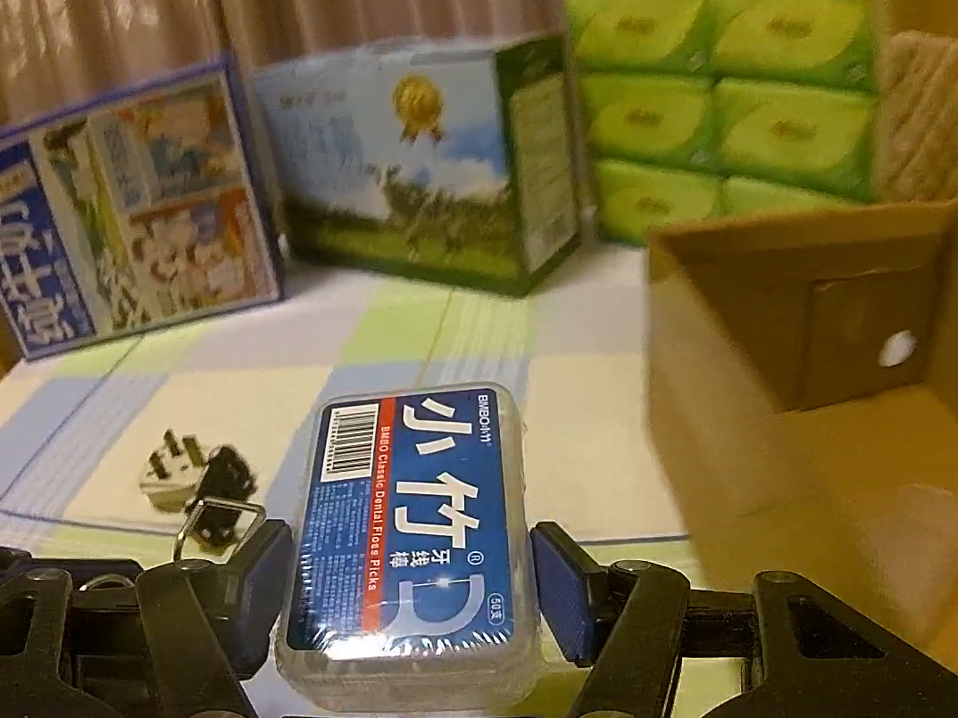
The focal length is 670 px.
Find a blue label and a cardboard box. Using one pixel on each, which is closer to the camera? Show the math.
Blue label: at (404, 565), depth: about 12.5 cm
Cardboard box: at (117, 215), depth: about 53.6 cm
Compare the depths: 12.5 < 53.6
Closer: blue label
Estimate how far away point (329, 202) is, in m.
0.605
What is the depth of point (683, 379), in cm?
27.6
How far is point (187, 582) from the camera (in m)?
0.090
